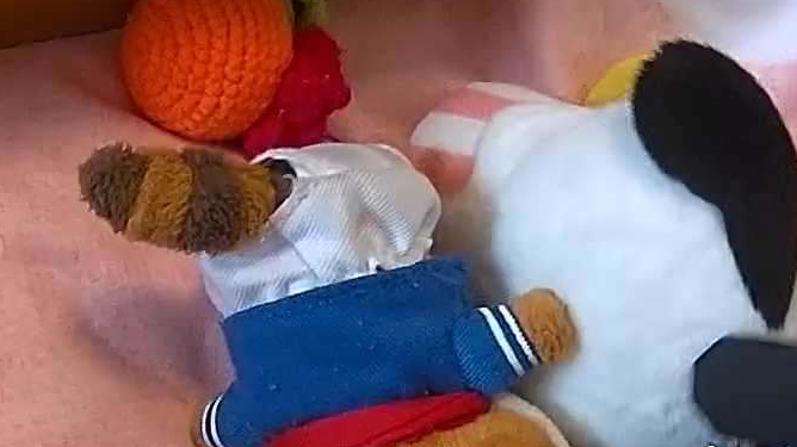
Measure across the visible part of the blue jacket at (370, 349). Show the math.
True span ~ 5.1 cm
Edges: (230, 382), (517, 316)
Span in the image = sqrt((517 - 230)**2 + (382 - 316)**2) = 294 px
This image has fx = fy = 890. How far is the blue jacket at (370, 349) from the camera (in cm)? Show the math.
Depth = focal length * true span / span in the image = 890 * 5.1 / 294 = 15.4 cm
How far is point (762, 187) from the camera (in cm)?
15.3
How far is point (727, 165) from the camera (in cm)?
15.4
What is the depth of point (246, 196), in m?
0.14
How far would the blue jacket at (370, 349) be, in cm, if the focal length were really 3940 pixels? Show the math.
Depth = focal length * true span / span in the image = 3940 * 5.1 / 294 = 68.3 cm
